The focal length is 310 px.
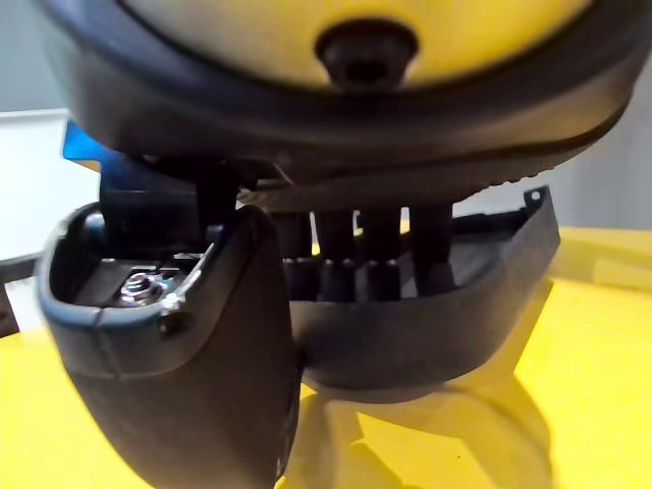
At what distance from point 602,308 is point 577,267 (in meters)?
0.064

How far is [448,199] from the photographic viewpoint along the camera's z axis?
0.078m

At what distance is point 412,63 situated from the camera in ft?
0.142

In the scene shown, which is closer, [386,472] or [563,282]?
[386,472]

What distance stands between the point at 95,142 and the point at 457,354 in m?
0.123

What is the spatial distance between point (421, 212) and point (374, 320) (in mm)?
43

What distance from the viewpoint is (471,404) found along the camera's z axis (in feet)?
0.391

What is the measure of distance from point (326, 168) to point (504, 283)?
3.89 inches

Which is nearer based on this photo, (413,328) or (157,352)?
(157,352)

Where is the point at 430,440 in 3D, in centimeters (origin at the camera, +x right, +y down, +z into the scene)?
(3.5, 6.8, 10.9)

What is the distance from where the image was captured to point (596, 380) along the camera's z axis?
12.6 cm

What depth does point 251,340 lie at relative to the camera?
0.063 metres

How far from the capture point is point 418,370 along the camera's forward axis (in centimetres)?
11.1

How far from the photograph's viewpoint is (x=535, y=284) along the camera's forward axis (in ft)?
0.529

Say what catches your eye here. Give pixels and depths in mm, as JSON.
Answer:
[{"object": "housing wall", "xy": [447, 316], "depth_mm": 107}]

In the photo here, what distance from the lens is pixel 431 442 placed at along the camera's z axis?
0.357 feet

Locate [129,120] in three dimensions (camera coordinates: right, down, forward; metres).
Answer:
(-0.033, -0.021, 0.050)

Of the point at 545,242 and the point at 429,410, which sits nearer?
the point at 429,410
